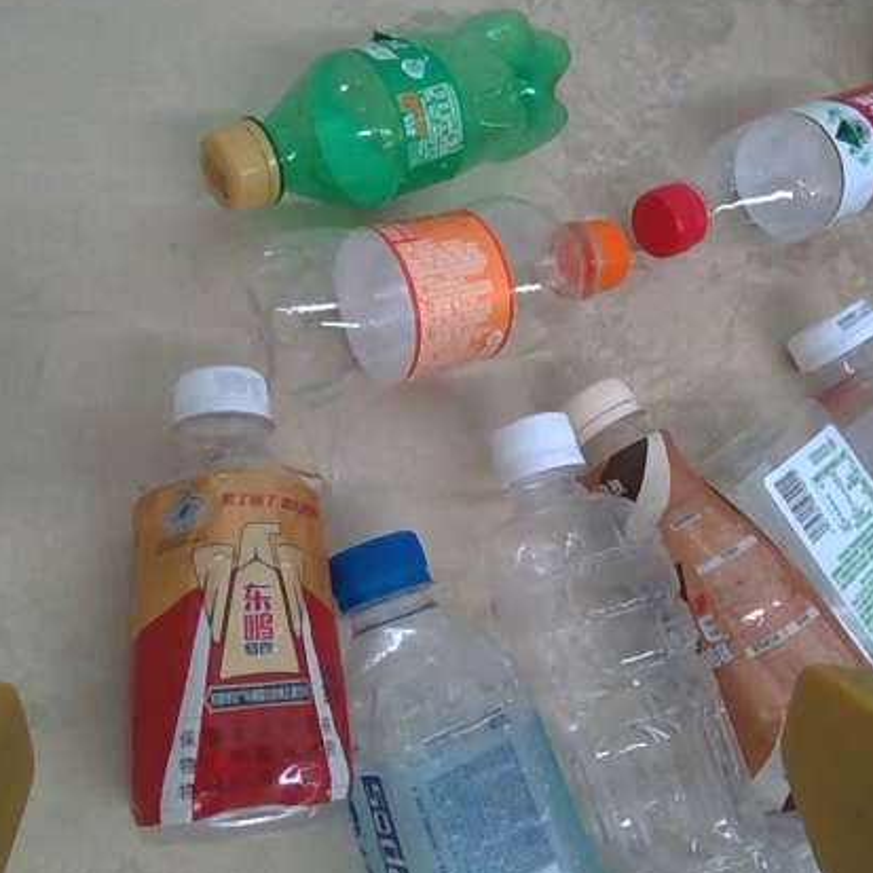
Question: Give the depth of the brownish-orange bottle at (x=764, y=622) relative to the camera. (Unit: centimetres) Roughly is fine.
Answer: roughly 28 centimetres

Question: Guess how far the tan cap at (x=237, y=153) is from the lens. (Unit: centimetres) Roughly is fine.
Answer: roughly 29 centimetres

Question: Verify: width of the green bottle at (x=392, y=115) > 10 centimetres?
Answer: no

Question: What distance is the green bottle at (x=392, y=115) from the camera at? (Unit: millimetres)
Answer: roughly 300 millimetres

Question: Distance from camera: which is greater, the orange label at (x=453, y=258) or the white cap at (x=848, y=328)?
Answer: the white cap

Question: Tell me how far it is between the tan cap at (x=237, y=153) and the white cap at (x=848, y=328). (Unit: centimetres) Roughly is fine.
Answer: roughly 28 centimetres

